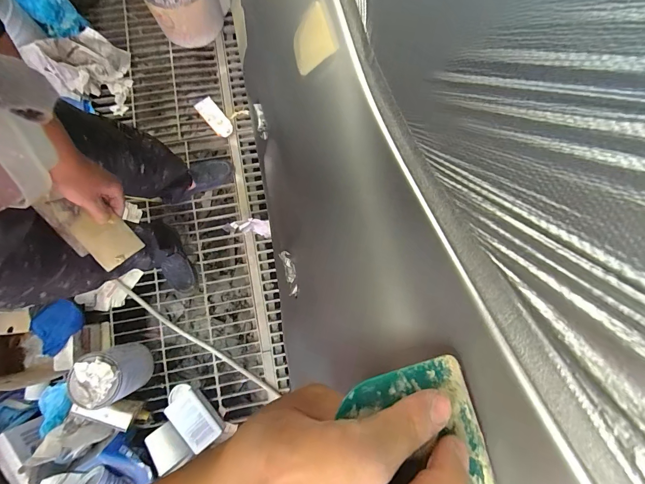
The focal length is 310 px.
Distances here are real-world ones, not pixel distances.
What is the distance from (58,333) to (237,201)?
28.05 inches

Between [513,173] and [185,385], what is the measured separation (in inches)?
49.49

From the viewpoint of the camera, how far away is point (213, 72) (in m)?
1.298

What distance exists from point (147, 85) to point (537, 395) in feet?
5.090

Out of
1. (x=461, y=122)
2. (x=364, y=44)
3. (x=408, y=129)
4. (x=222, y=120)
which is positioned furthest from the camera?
(x=222, y=120)

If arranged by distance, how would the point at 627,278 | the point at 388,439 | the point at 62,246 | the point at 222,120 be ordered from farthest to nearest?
the point at 222,120 → the point at 62,246 → the point at 388,439 → the point at 627,278

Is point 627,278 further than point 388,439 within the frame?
No

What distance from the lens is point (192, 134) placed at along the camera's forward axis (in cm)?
125.0

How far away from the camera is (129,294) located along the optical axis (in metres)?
1.134

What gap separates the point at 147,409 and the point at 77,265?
2.131ft

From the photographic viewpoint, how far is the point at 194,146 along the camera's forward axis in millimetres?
1255

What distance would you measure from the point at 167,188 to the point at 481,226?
105.0 centimetres

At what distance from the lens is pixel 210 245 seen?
1221 millimetres

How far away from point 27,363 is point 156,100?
41.46 inches

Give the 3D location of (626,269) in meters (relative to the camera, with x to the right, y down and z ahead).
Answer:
(0.098, 0.009, 0.101)

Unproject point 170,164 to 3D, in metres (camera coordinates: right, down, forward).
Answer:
(-0.476, -0.242, 0.982)

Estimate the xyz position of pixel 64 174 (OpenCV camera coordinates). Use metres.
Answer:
(-0.376, -0.099, 0.457)

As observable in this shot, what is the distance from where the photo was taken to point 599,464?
113 mm

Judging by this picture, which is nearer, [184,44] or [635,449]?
[635,449]

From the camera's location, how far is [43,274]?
59.9cm

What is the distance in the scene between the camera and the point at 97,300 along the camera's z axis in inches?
43.86

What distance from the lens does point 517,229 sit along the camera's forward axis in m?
0.131

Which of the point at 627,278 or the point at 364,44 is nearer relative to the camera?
the point at 627,278
